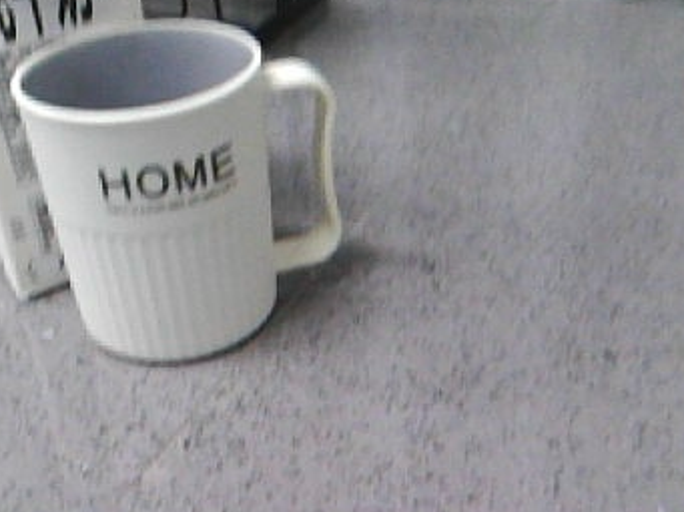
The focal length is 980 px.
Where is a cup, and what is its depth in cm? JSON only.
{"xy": [145, 113], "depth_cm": 28.5}
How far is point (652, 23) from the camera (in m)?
0.59
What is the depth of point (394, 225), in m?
0.43
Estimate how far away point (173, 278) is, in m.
0.33
